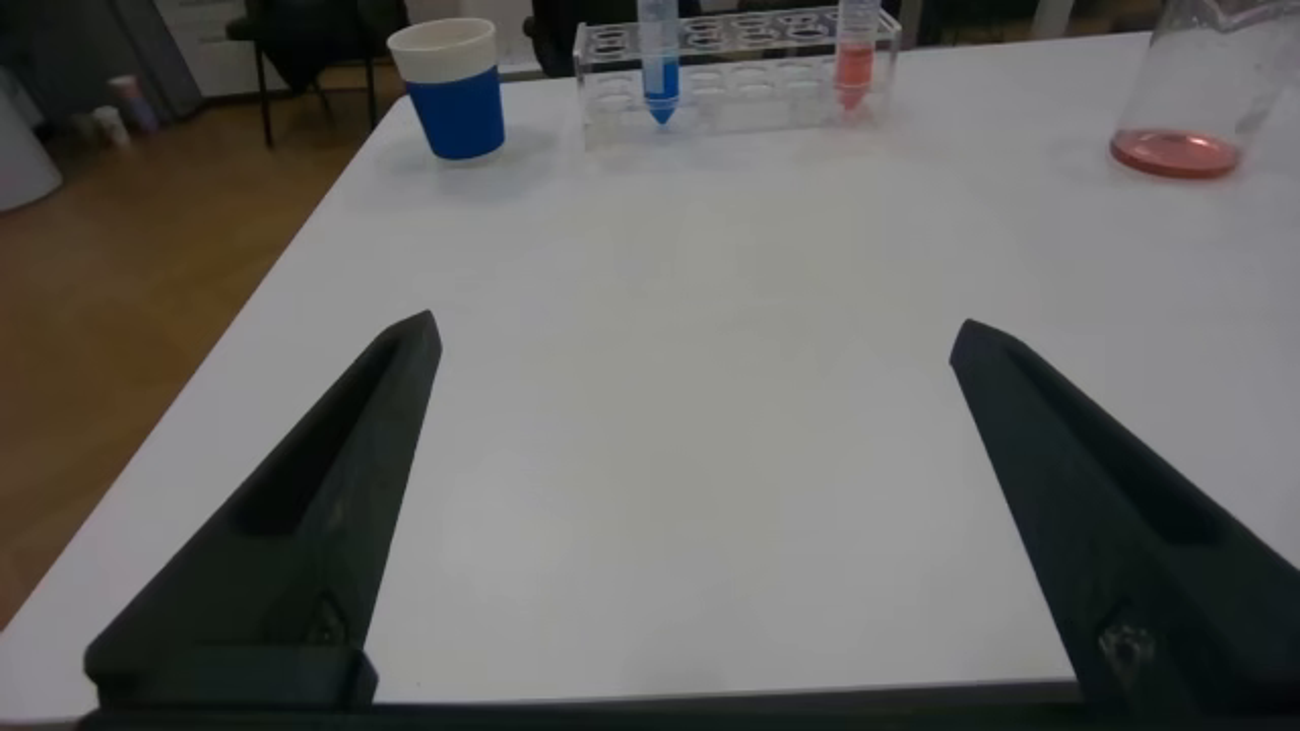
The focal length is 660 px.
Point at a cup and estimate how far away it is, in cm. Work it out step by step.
Pixel: (443, 49)
Edge pixels: (409, 93), (498, 85)
Apparent span = √((498 - 409)² + (93 - 85)²) = 89 px
Actual span ≈ 6.4 cm
Depth = focal length × actual span / apparent span = 660 × 6.4 / 89 = 47.5 cm
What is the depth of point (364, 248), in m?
0.430
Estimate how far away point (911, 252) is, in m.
0.382
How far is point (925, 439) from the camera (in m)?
0.282
